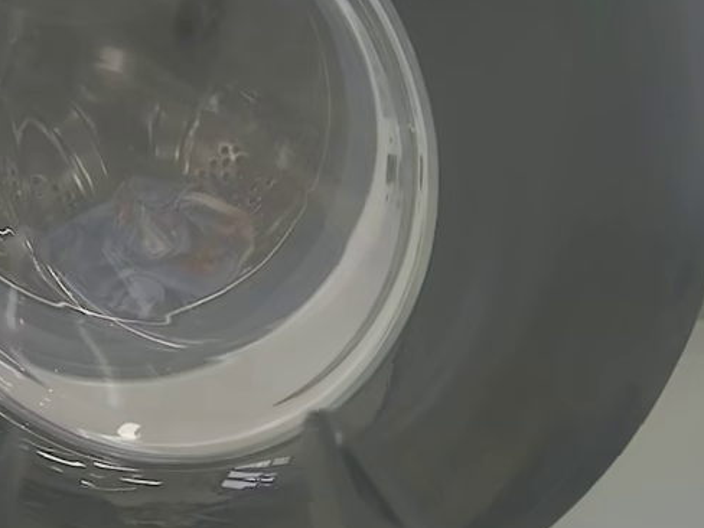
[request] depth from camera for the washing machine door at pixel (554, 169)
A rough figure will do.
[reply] From the lens, the washing machine door at pixel (554, 169) is about 28 cm away.
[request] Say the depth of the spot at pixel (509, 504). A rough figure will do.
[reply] Looking through the camera, the spot at pixel (509, 504) is about 33 cm away.
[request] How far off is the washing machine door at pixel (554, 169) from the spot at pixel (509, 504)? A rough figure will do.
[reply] The washing machine door at pixel (554, 169) lies at a distance from the spot at pixel (509, 504) of about 15 cm.
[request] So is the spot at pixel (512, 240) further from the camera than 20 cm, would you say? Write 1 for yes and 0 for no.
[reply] 1
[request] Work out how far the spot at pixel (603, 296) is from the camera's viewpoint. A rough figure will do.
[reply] The z-distance from the camera to the spot at pixel (603, 296) is 29 cm.
